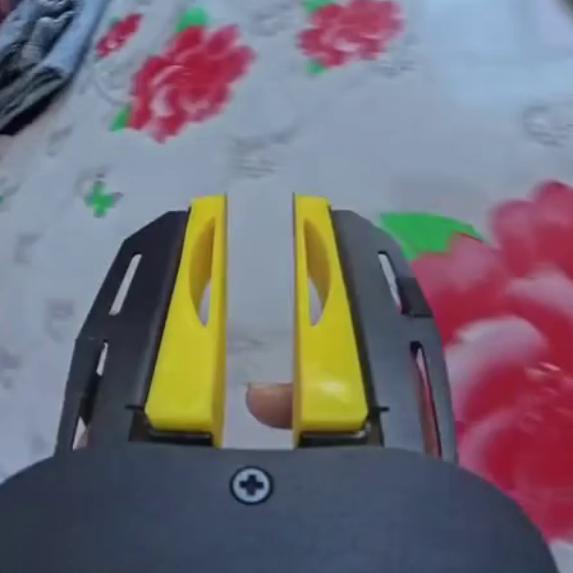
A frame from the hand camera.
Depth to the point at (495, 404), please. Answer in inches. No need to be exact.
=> 7 inches
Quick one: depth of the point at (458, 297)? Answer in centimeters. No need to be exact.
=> 18 centimeters
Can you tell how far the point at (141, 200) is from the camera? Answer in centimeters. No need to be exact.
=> 28 centimeters
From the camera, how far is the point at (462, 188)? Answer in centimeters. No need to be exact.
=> 18 centimeters
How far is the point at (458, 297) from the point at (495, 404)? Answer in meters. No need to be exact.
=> 0.06 meters
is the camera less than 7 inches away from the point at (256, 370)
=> no
